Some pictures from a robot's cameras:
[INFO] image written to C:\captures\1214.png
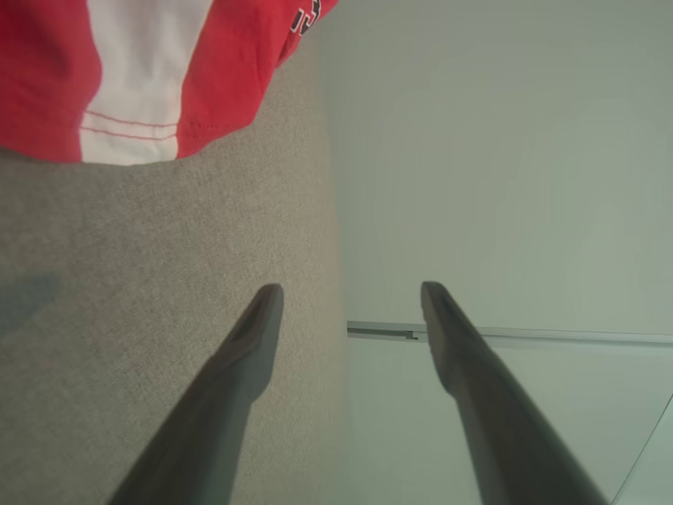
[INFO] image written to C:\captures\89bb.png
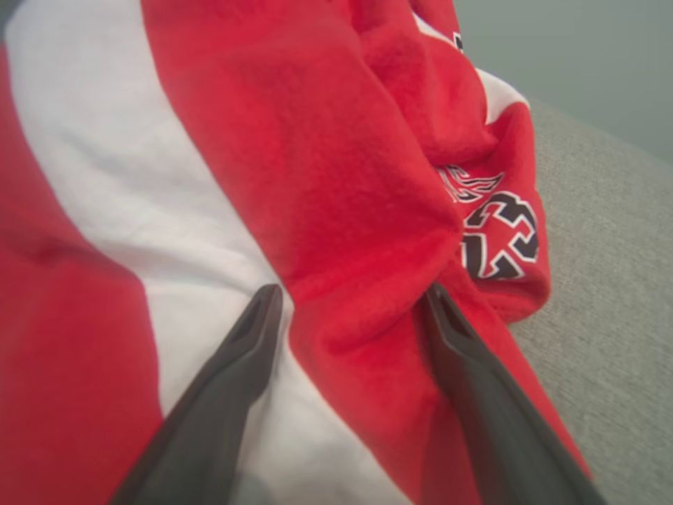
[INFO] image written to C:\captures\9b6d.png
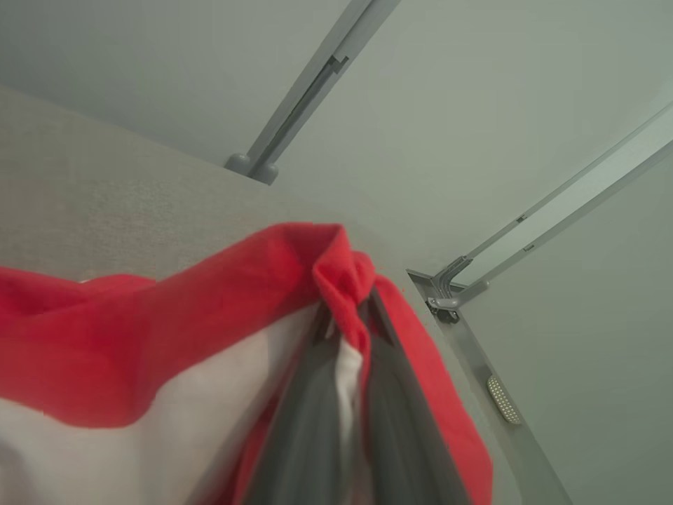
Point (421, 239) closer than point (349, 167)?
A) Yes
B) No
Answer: B) No
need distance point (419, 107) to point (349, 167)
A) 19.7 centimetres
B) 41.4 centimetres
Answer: A) 19.7 centimetres
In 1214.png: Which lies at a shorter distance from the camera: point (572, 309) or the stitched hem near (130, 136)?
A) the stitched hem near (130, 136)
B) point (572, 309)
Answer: A) the stitched hem near (130, 136)
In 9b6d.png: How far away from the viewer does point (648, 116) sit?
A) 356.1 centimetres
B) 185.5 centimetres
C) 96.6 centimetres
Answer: C) 96.6 centimetres
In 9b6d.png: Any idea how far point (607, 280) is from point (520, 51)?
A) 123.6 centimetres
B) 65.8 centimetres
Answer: B) 65.8 centimetres
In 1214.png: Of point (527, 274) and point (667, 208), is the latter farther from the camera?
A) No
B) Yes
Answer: A) No
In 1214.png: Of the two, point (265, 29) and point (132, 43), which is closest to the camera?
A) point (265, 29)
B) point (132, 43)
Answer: B) point (132, 43)
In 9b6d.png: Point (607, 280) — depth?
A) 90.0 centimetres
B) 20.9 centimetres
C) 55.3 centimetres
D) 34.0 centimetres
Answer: A) 90.0 centimetres
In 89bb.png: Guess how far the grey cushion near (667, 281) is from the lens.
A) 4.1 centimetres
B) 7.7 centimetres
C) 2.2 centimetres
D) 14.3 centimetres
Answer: D) 14.3 centimetres
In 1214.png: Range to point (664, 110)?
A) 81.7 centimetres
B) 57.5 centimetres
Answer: B) 57.5 centimetres
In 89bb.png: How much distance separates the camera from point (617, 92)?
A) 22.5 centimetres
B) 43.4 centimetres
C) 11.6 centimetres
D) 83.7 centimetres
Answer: B) 43.4 centimetres
